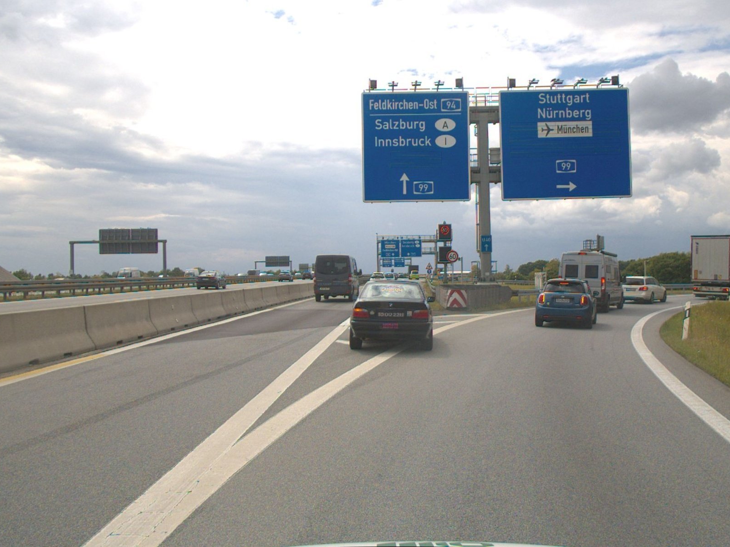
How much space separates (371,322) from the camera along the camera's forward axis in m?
13.9

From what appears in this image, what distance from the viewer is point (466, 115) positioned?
39238mm

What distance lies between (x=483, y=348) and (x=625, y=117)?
2799cm

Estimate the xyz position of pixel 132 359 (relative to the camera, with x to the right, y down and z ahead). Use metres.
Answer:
(-3.98, 1.42, 12.86)

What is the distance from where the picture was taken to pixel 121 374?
1108cm

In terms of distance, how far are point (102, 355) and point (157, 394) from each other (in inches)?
186

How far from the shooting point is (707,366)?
489 inches

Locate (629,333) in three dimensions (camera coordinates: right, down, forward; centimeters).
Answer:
(742, 160, 2037)

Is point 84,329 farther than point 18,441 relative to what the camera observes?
Yes

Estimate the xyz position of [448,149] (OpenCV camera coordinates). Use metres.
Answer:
(4.48, -6.35, 39.32)

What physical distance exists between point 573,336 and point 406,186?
21500mm

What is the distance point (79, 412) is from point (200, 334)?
31.9ft

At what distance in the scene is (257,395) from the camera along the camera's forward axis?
9.25m

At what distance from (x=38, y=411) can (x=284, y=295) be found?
29004 mm

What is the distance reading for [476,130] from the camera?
4114cm

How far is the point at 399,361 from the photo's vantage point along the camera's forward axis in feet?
41.6

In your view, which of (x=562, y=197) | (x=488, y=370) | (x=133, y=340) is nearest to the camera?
(x=488, y=370)

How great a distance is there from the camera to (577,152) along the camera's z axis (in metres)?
39.1

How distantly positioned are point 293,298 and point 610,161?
1835 cm

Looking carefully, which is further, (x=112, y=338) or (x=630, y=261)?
(x=630, y=261)

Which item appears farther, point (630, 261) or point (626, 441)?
point (630, 261)

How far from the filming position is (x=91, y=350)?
14057 millimetres

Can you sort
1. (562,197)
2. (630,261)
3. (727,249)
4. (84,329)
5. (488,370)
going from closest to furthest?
1. (488,370)
2. (84,329)
3. (562,197)
4. (727,249)
5. (630,261)
